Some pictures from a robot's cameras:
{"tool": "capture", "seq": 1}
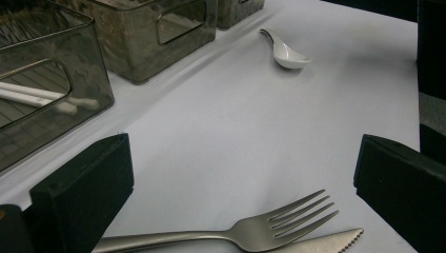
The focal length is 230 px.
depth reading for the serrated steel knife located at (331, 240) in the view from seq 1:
14.6 cm
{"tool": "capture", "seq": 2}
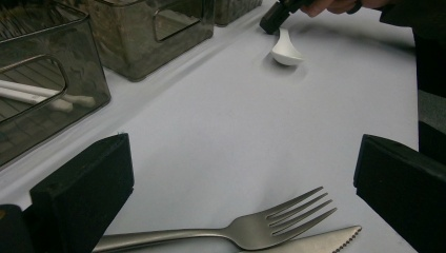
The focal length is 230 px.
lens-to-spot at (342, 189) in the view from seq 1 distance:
17.6 cm
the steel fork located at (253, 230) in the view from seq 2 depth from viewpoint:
14.1 cm
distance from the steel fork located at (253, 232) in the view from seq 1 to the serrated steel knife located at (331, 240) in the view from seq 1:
5.2 cm
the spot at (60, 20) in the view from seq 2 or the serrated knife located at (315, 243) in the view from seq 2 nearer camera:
the serrated knife located at (315, 243) in the view from seq 2
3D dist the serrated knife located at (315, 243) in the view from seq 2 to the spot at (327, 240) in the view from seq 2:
0.8 cm
